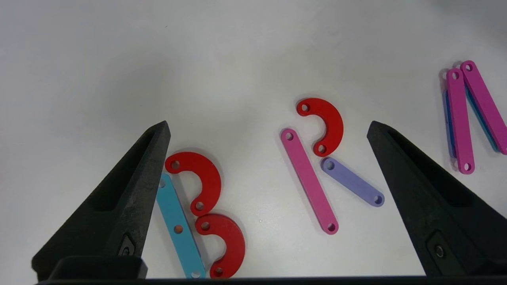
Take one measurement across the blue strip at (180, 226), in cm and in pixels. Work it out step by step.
Physical span: about 2.1 cm
Opposite edges: (168, 231), (188, 224)
Span in the image = sqrt((188 - 168)^2 + (231 - 224)^2) = 21 px
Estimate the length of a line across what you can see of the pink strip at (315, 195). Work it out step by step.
Physical span: about 13.1 cm
Opposite edges: (285, 129), (333, 234)
Span in the image = sqrt((333 - 285)^2 + (234 - 129)^2) = 115 px
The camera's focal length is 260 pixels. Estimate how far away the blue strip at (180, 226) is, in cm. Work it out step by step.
Distance = focal length * physical span / span in the image = 260 * 2.1 / 21 = 26.0 cm
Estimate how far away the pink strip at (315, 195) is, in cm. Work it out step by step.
Distance = focal length * physical span / span in the image = 260 * 13.1 / 115 = 29.6 cm
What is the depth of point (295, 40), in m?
0.297
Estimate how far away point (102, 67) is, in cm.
27.0
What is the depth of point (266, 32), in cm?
29.4
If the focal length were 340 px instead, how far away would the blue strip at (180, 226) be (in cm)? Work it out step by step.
Distance = focal length * physical span / span in the image = 340 * 2.1 / 21 = 34.0 cm
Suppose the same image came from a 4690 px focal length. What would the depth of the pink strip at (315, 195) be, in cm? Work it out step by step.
Distance = focal length * physical span / span in the image = 4690 * 13.1 / 115 = 534.3 cm
